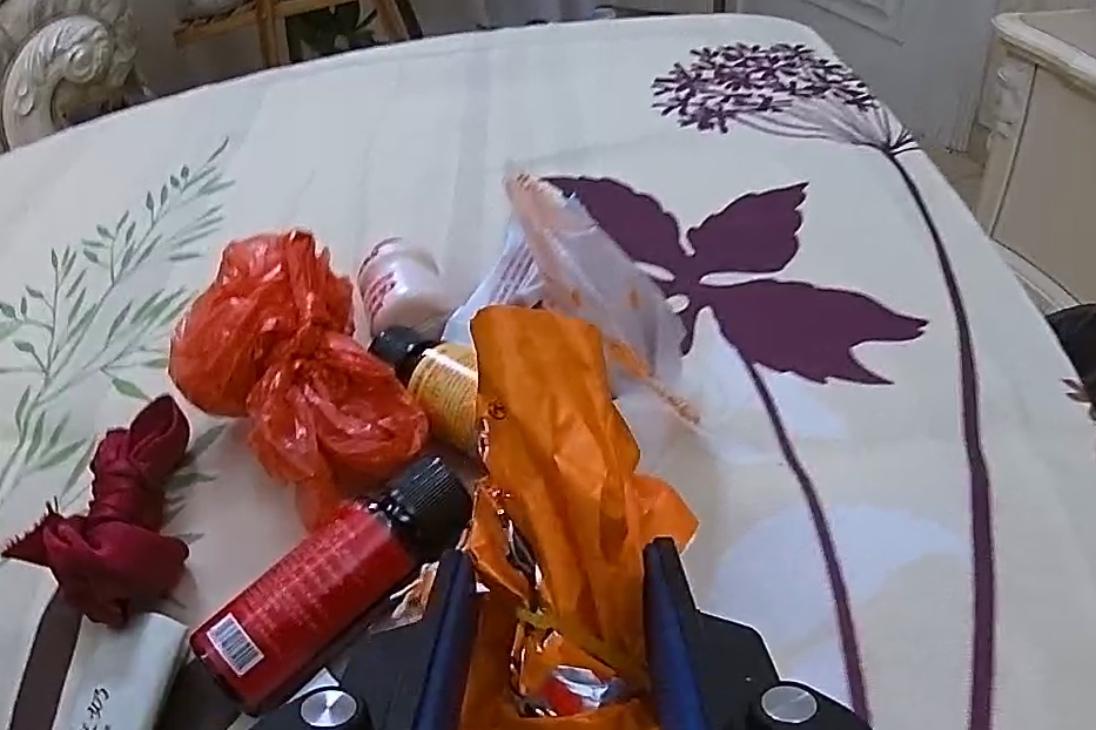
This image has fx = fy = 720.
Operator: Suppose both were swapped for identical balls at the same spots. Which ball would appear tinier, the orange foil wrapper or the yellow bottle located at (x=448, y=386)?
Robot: The yellow bottle.
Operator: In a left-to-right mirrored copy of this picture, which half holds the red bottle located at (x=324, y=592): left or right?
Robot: Right.
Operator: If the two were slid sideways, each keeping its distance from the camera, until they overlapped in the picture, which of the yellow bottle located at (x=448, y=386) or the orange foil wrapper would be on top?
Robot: The orange foil wrapper.
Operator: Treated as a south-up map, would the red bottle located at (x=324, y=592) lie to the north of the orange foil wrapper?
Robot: Yes.
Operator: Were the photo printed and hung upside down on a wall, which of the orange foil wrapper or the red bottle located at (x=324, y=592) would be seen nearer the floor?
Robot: The orange foil wrapper.
